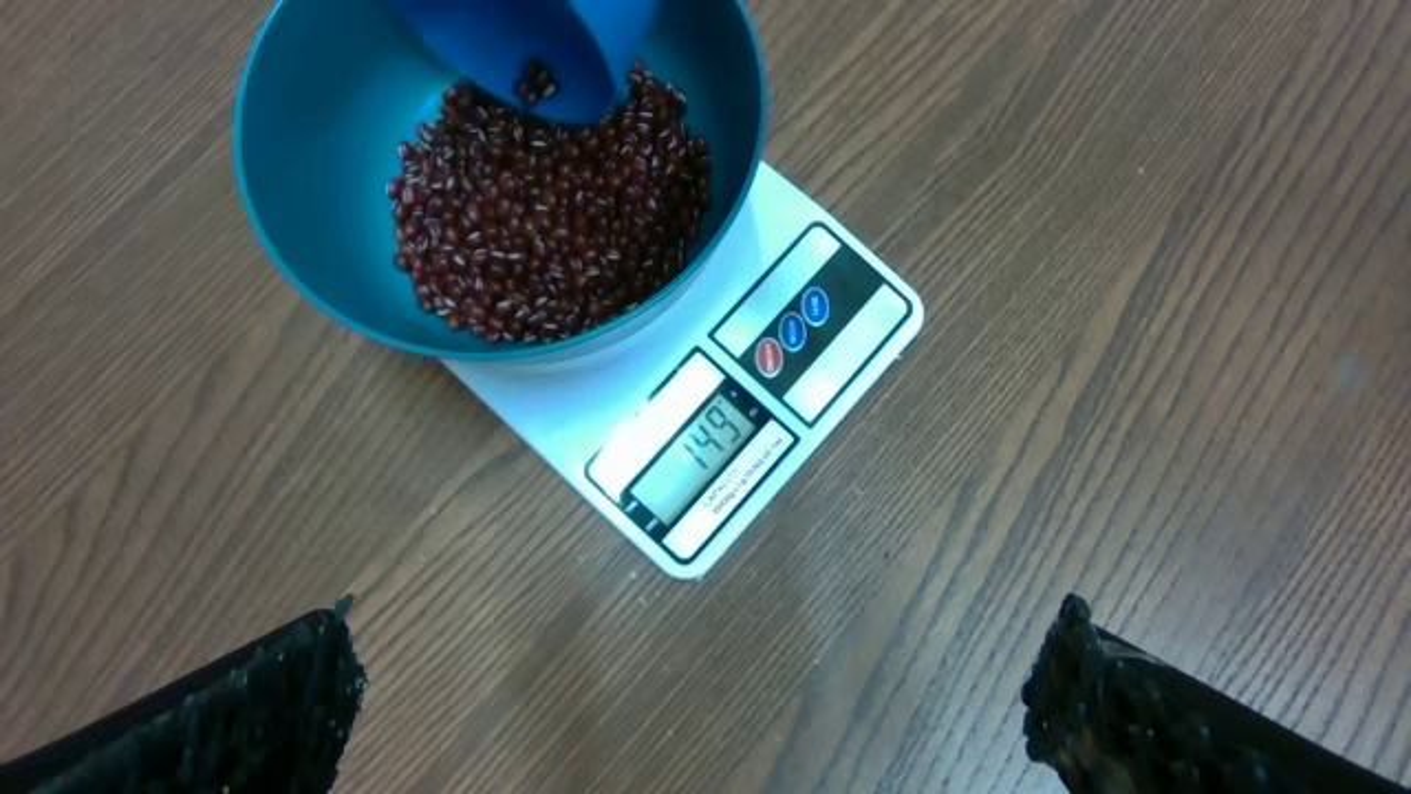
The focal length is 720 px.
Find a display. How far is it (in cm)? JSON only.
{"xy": [693, 459], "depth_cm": 28.1}
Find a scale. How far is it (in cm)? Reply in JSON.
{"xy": [677, 420], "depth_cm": 28.3}
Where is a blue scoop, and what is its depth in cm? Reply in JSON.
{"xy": [488, 34], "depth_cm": 26.1}
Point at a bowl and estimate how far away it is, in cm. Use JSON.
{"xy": [345, 80], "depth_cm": 25.8}
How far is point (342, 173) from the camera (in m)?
0.263
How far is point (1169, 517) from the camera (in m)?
0.289
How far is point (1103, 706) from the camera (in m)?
0.083
